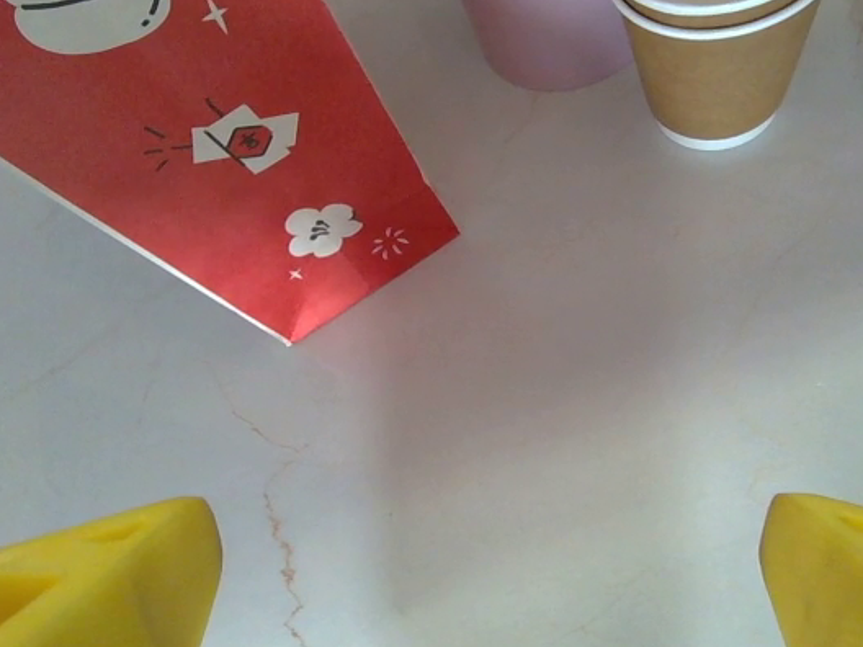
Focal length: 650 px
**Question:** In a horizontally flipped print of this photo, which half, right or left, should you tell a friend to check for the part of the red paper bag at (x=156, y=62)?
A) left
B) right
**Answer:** B

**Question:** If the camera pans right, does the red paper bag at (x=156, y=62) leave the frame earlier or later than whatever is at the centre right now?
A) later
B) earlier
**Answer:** B

